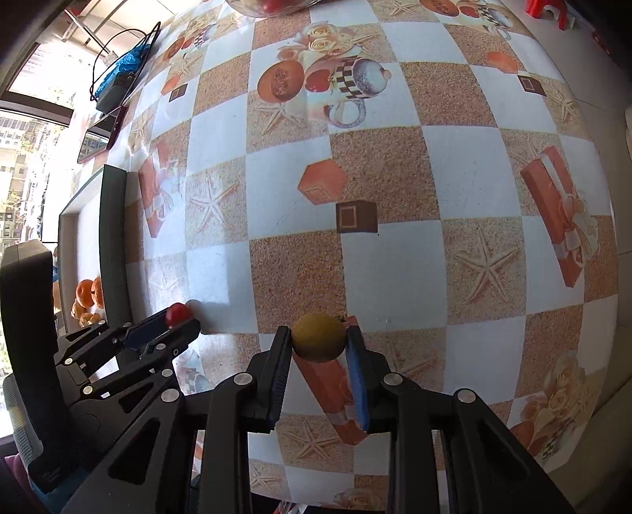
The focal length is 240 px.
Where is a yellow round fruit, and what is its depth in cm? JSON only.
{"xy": [319, 337], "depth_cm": 10.5}
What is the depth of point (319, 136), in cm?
17.2
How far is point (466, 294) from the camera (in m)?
0.151
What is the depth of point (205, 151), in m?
0.199
